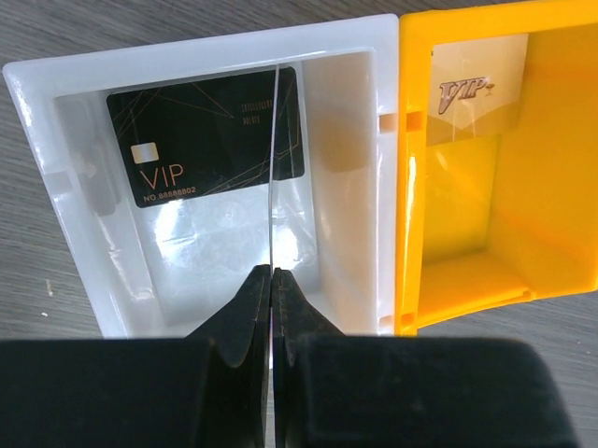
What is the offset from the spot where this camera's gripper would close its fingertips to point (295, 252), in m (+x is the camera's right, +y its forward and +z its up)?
(0.009, 0.098, 0.001)

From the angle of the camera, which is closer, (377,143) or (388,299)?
(377,143)

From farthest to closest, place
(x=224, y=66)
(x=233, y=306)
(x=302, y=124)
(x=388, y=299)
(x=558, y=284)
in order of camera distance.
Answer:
(x=558, y=284)
(x=302, y=124)
(x=388, y=299)
(x=224, y=66)
(x=233, y=306)

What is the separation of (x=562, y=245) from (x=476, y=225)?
0.184 feet

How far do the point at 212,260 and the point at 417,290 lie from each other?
0.378 ft

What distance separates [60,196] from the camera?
0.12m

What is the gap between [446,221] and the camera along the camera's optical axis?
0.27 m

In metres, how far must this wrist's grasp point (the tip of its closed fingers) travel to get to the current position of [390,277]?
0.06

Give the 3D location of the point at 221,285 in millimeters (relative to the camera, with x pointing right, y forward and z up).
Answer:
(-47, 242, -37)

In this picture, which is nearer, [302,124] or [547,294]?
[302,124]

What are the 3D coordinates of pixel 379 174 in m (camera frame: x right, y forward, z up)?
(0.030, 0.153, 0.019)

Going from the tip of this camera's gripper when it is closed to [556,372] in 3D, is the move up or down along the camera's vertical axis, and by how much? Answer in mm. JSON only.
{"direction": "down", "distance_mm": 118}

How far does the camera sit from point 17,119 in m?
0.18

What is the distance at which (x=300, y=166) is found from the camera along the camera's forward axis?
0.21 m

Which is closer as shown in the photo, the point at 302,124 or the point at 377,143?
the point at 377,143

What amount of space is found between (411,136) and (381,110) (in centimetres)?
1.5

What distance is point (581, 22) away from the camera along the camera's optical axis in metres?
0.15

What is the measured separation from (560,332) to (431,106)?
0.26 m

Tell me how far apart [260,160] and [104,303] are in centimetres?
9.8

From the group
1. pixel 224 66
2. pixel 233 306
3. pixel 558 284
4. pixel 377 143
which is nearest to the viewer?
pixel 233 306

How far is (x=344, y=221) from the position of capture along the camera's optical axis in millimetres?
193

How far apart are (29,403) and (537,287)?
10.85 inches

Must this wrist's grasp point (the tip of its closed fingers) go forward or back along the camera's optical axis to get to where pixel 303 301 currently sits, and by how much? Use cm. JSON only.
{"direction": "back", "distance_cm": 4.4}

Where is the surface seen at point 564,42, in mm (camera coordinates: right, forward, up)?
(126, 197, 86)

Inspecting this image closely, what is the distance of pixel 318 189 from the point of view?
8.74 inches

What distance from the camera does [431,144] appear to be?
0.23 metres

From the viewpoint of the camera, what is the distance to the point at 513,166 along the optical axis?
24.6cm
